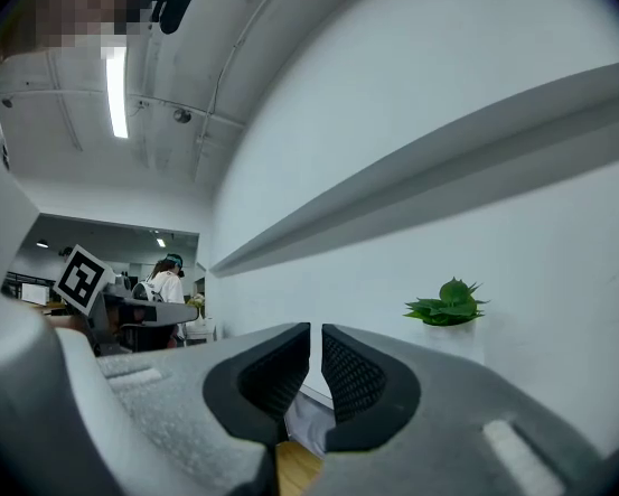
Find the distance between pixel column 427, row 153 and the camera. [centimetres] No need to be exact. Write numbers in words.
thirty-four centimetres
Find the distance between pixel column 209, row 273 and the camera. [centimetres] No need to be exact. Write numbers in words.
two hundred seventy-three centimetres
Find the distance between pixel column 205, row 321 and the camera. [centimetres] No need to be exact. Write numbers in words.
one hundred eighty centimetres
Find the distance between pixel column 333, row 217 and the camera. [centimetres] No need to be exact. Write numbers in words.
seventy-one centimetres
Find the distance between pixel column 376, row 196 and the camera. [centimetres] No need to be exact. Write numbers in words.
fifty-five centimetres
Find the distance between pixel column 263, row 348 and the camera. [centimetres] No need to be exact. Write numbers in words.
seven centimetres
